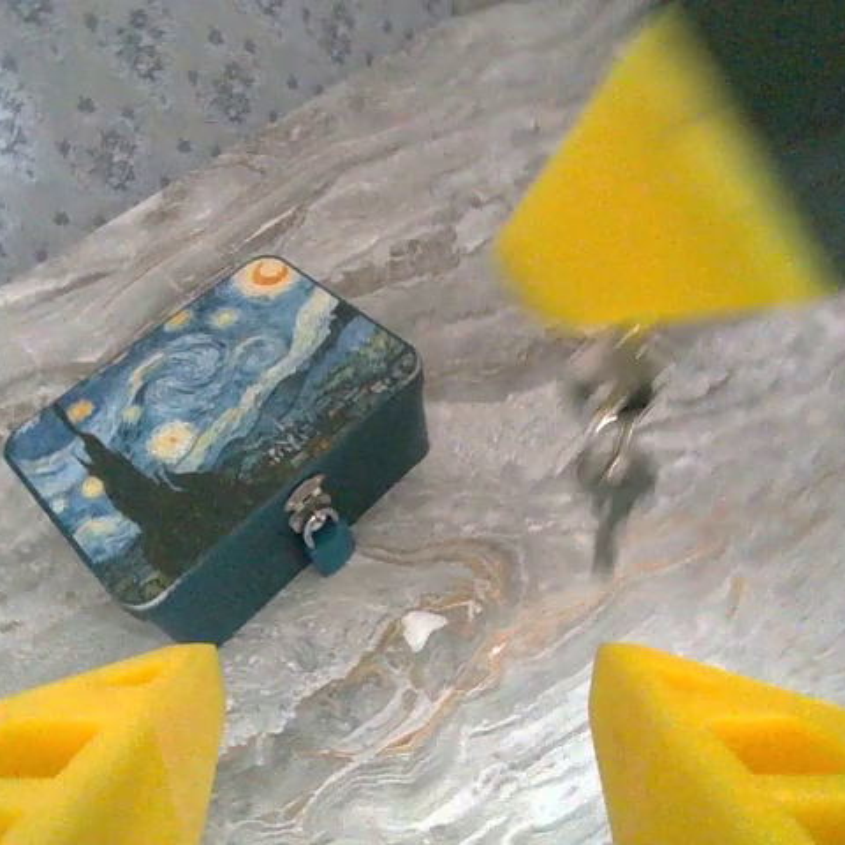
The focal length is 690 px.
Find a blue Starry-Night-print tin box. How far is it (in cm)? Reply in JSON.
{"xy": [212, 440], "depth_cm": 31.7}
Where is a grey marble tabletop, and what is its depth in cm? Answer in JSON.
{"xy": [810, 440], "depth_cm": 36.5}
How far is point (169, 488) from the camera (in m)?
0.305
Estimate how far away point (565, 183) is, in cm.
8.5
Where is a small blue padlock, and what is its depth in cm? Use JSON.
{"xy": [328, 543], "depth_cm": 33.7}
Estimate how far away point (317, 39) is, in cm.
59.6
